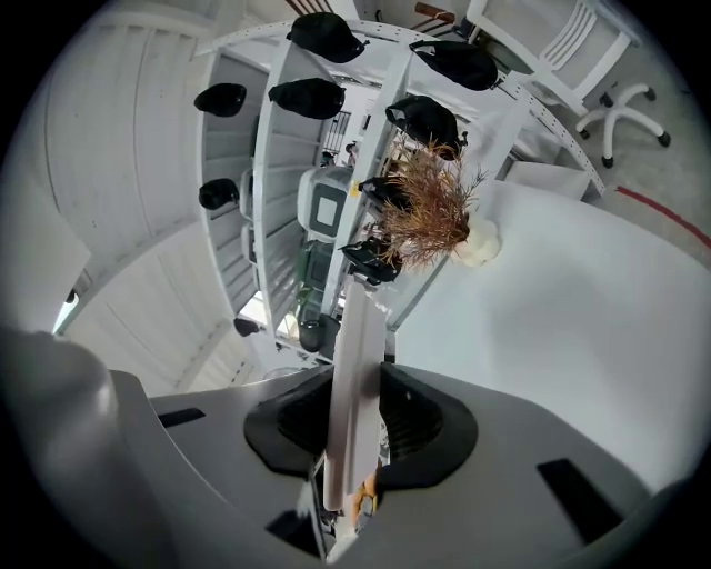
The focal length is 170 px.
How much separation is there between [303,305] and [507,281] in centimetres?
113.4

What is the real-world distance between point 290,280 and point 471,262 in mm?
1419

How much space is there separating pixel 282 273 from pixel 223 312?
230.9cm

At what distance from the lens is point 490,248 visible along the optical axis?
0.280m

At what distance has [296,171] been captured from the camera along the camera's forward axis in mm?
845

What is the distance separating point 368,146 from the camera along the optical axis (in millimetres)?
461

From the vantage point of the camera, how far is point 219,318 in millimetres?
2413

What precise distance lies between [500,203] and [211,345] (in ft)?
11.893

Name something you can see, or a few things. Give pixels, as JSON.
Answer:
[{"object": "calculator", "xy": [358, 368]}]

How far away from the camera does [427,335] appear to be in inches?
18.28

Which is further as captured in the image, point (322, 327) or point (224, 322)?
point (224, 322)

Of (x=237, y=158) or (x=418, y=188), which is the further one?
(x=237, y=158)

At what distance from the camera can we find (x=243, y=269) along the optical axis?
1317 millimetres

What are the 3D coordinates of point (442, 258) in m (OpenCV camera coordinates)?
(0.317, -0.105, 0.619)

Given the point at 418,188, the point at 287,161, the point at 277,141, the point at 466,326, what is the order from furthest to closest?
the point at 287,161, the point at 277,141, the point at 466,326, the point at 418,188

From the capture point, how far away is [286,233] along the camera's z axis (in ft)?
3.422

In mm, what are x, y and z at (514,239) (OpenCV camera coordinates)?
(285, -85, 244)

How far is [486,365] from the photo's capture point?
0.753ft
